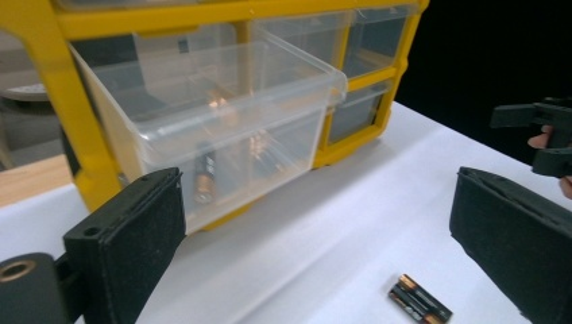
Q: I need the actual distance from the spot at 493,236 to the spot at 499,155, not the on-screen one. In millimeters, please. Reply in plain English.
A: Straight-line distance, the spot at 493,236 to the spot at 499,155: 484 mm.
Q: How far from the spot at 275,226 is the spot at 285,61? In millimeters, please. Reply in plain English.
A: The segment joining the spot at 285,61 and the spot at 275,226 has a length of 186 mm.
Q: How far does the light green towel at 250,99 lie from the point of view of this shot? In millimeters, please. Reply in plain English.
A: There isn't a light green towel in this view.
